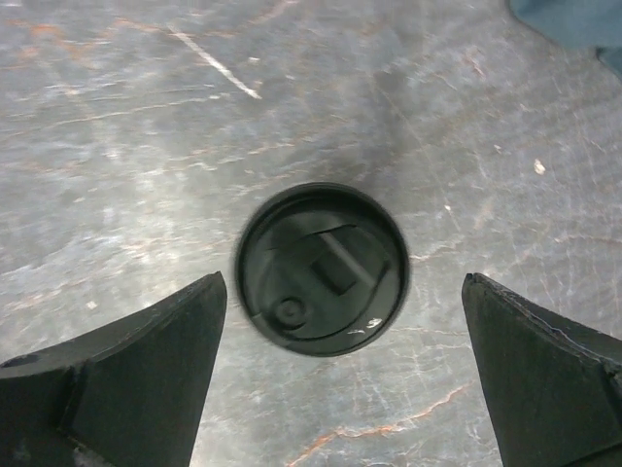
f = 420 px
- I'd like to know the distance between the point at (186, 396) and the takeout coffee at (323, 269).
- 9.0 centimeters
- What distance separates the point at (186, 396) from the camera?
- 11.5 centimeters
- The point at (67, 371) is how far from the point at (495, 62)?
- 29.1 centimeters
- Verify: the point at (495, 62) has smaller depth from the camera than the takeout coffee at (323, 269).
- No
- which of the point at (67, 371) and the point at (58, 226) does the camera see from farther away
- The point at (58, 226)
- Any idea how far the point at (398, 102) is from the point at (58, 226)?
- 24.4 centimeters
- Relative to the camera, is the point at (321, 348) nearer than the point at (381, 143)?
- Yes
